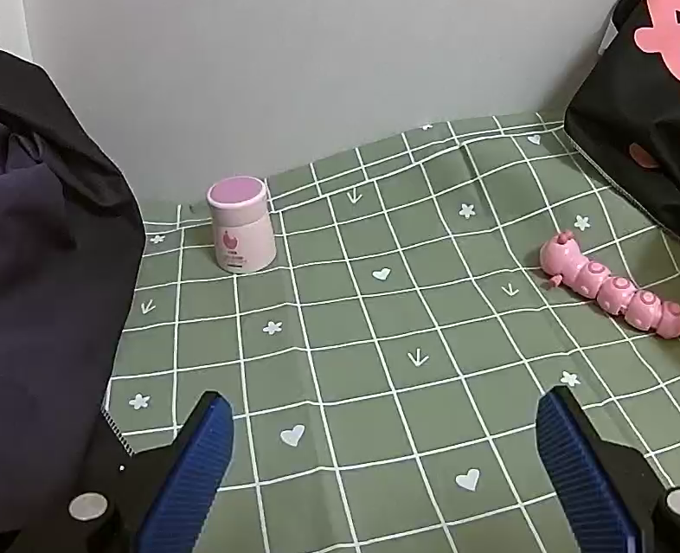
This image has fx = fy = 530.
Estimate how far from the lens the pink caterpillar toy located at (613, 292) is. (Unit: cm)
37.8 cm.

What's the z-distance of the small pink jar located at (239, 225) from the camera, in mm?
419 mm.

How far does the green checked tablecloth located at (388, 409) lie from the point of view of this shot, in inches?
12.9 in.

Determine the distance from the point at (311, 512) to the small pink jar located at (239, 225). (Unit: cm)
23.3 cm.

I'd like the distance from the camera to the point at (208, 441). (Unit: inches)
4.1 in.

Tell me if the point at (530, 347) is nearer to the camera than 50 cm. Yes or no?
Yes.

